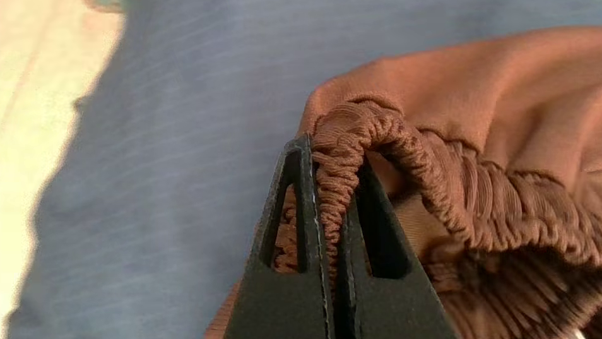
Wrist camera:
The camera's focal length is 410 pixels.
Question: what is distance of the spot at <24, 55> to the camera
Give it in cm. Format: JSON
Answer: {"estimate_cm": 82.2}

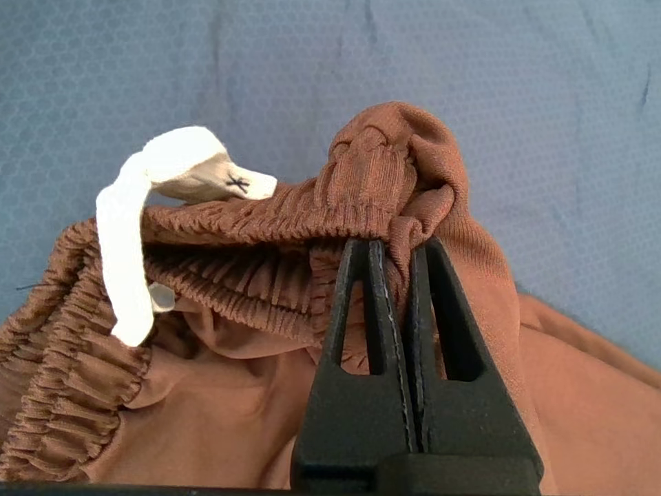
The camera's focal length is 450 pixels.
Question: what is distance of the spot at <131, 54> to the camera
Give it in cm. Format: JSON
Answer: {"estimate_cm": 24.3}

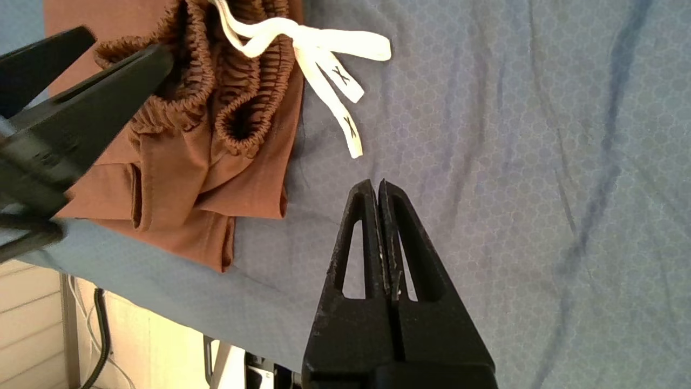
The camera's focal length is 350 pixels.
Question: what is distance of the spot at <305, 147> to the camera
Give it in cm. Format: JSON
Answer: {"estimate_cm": 24.9}

